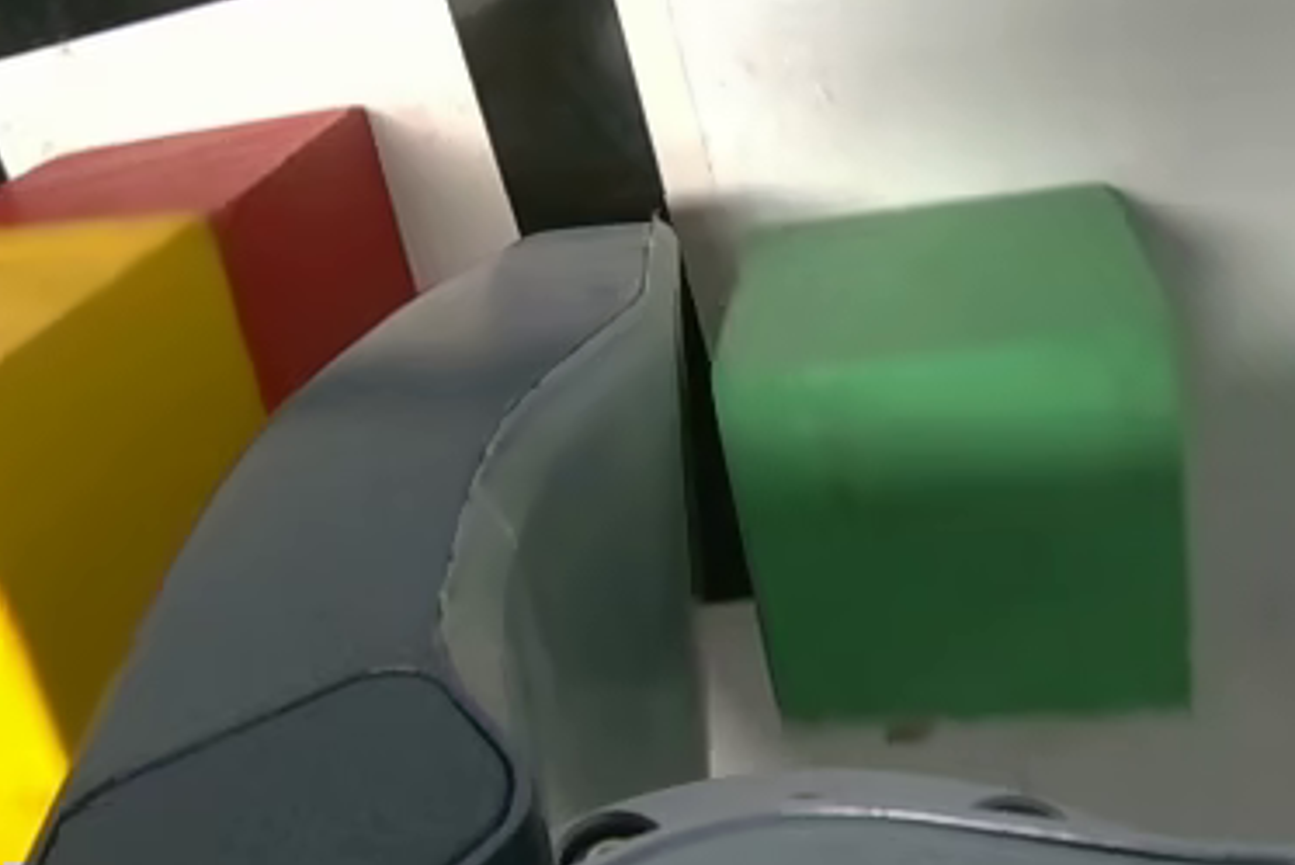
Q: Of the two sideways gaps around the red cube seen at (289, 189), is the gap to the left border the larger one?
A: no
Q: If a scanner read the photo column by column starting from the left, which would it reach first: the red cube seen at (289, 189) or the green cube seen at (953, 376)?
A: the red cube
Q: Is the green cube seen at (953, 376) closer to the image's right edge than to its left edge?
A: yes
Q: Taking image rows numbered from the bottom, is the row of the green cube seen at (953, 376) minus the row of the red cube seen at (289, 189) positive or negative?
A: negative
